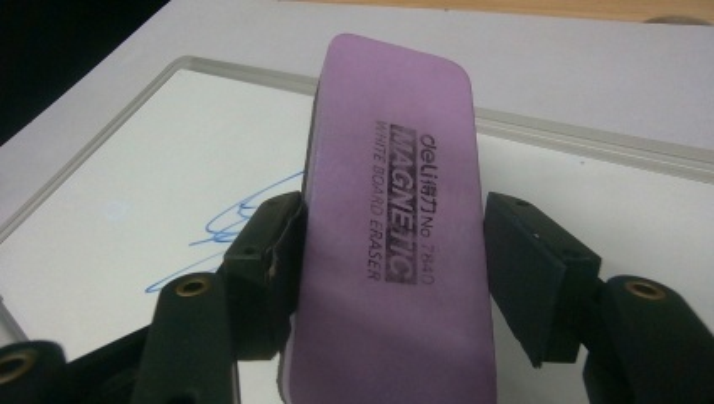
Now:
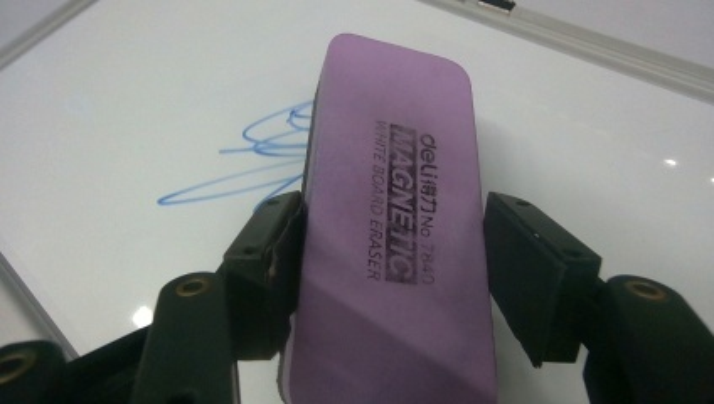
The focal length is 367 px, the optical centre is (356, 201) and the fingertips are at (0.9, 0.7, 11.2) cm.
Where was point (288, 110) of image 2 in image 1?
[239, 203]
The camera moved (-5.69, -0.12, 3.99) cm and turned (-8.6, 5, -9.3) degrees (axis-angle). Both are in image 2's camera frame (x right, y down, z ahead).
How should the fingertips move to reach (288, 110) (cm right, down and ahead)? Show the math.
Same point in image 1: (239, 203)
Lens distortion: small
Corrected for the turn = (239, 203) rotated by (8.6, -5, 9.3) degrees = (207, 124)
Parallax in x = 207 - 288 = -81 px
Pixels from centre = 207 - 356 = -149 px
Depth = (focal length · move right - pixels from centre · move ahead) / parallax = (367 · (-5.69) - (-149) · 3.99) / (-81) = (-2088.23 - (-594.51)) / (-81) = -1493.72 / (-81) = 18.4 cm
Right of the camera = (x - centre x) · depth / focal length = (288 - 356) · 18.4 / 367 = -3.4 cm
Down from the camera = (y - centre y) · depth / focal length = (110 - 201) · 18.4 / 367 = -4.6 cm
Offset = (right, down, depth) - fingertips = (-3.4, -4.6, 18.4) - (0.9, 0.7, 11.2) = (-4.3, -5.3, 7.2) cm
Is that point where the fingertips would close? no
